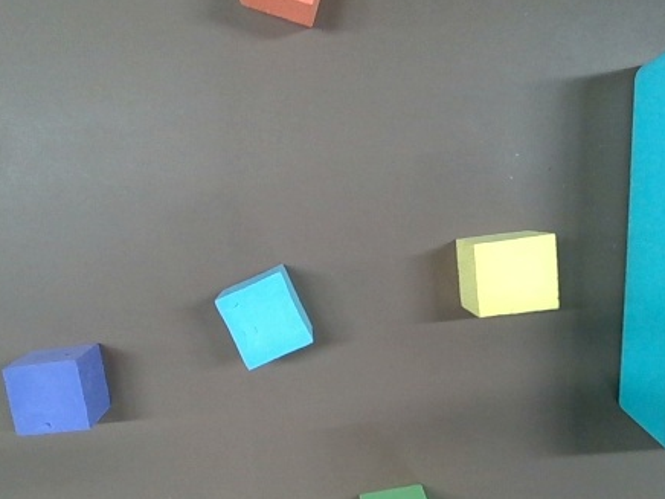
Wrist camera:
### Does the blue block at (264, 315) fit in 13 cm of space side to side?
Yes

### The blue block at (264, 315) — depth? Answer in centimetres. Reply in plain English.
Estimated at 46.5 cm.

